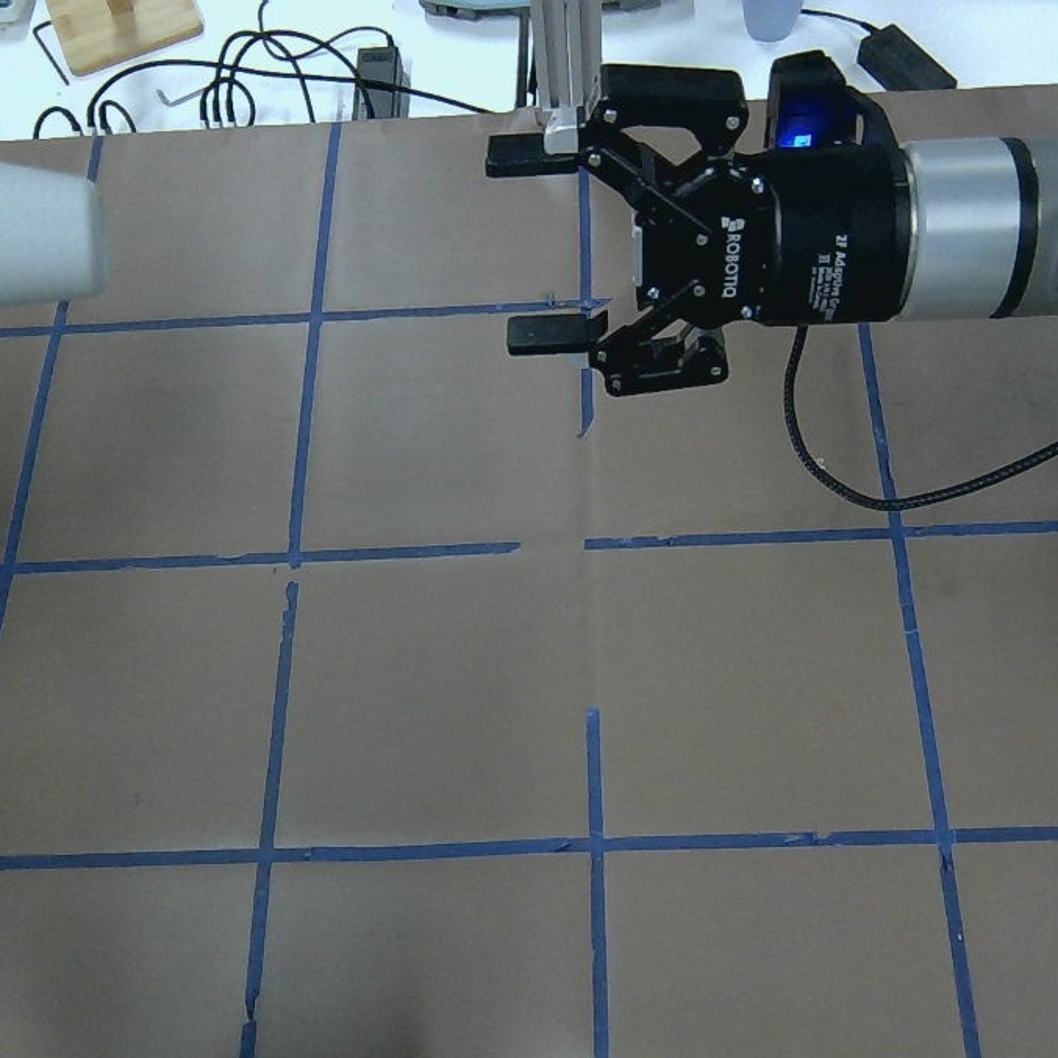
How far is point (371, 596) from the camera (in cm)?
87.4
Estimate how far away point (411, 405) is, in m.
0.949
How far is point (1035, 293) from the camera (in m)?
0.455
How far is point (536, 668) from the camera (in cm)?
84.0
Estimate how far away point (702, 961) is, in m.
0.748
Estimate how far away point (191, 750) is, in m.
0.831
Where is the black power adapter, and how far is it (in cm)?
(899, 63), 115.6 cm
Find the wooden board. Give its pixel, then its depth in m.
(92, 35), 1.264 m
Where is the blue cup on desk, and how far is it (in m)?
(768, 21), 1.184 m
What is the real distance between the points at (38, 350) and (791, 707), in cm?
73.7
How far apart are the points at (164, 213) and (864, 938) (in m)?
0.893
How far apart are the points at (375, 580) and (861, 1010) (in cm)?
47.6
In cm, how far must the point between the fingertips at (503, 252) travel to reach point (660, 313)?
7.5
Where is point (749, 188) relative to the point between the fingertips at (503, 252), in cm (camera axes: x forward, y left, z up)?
-3.8, -10.3, 1.6
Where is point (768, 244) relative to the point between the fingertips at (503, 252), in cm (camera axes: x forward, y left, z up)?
-4.1, -11.1, -0.8
